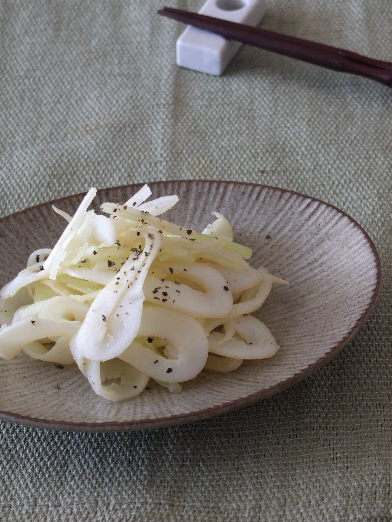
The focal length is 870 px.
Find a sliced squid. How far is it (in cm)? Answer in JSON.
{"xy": [117, 307], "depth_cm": 31.1}
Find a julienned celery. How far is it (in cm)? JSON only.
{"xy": [228, 245], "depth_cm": 35.5}
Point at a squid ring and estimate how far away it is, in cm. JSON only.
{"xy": [180, 341], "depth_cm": 31.5}
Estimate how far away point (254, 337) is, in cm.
33.1
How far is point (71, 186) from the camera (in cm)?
46.4
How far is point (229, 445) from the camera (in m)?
0.321
